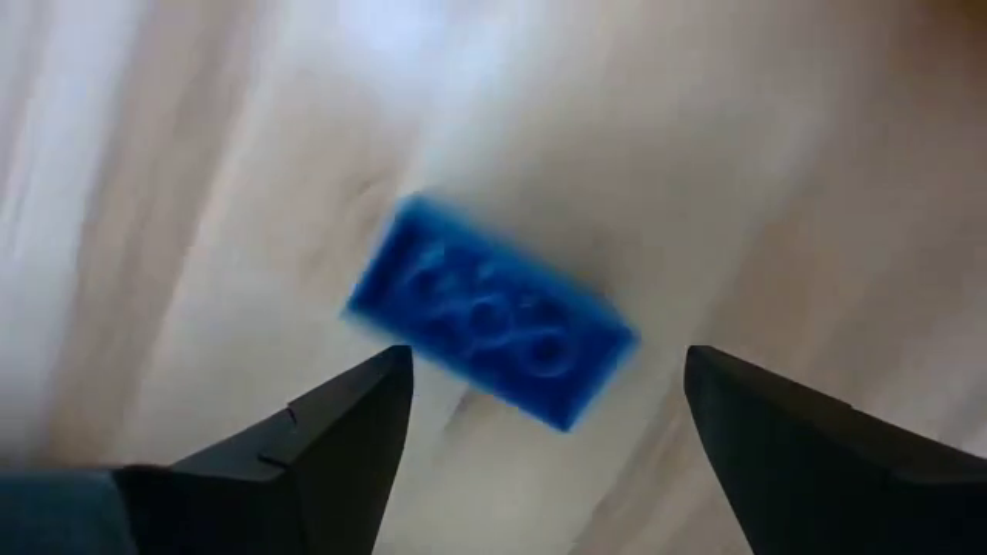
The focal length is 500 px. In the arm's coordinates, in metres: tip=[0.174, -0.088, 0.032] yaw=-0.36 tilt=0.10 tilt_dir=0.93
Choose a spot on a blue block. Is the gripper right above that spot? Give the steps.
Blue block: at (491, 313)
Going straight down, the gripper lands at: (537, 343)
Error right in the image ≈ -0.011 m
Error up in the image ≈ 0.007 m
Image right, in the arm's axes = (cos(yaw), sin(yaw)) = (cos(-0.36), sin(-0.36)) = (0.936, -0.352)
Image up, in the arm's axes = (-sin(yaw), cos(yaw)) = (0.352, 0.936)
Move = error right × image right + error up × image up = -0.011 × (0.936, -0.352) + 0.007 × (0.352, 0.936) = (-0.008, 0.010) m
Target = tip + move = (0.174, -0.088) + (-0.008, 0.010) = (0.166, -0.078) m
Distance to move = √((-0.008)² + 0.010²) = 0.013 m
Lined up (within 0.02 m)? 0.013 < 0.02, so yes
